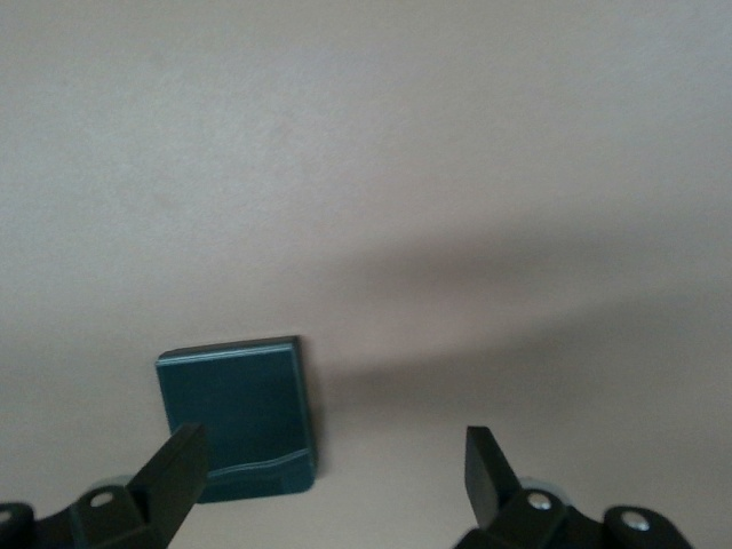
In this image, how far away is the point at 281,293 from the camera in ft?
0.761

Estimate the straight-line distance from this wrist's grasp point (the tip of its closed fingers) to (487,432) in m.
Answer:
0.055

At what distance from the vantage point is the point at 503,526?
0.095 metres

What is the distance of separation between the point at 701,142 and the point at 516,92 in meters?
0.096

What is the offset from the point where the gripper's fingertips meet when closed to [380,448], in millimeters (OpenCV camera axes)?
(17, 36, 80)

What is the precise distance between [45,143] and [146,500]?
198 millimetres

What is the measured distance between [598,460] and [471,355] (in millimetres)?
95

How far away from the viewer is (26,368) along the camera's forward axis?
0.240 metres

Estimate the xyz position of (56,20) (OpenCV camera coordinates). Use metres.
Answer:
(-0.152, -0.125, 0.214)

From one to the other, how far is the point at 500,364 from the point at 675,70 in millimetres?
168

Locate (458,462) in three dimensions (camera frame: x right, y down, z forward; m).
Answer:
(0.050, 0.103, 0.245)

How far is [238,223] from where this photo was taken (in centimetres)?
22.7

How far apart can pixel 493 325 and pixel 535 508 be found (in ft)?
0.450

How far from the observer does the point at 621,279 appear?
0.228 meters

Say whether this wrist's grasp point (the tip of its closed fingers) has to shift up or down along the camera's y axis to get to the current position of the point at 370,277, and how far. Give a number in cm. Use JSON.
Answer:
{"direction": "up", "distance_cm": 5.9}

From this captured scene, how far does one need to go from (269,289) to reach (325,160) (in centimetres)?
7.2

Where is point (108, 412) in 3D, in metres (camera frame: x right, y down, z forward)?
(-0.145, 0.076, 0.243)

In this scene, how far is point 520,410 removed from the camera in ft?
0.786

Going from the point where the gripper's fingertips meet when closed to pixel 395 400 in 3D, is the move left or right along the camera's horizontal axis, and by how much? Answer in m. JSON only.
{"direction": "right", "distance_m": 0.025}

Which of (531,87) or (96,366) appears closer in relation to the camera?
(531,87)

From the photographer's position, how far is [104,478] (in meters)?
0.249

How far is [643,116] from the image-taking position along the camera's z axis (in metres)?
0.216

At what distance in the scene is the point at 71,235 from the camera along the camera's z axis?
229 millimetres
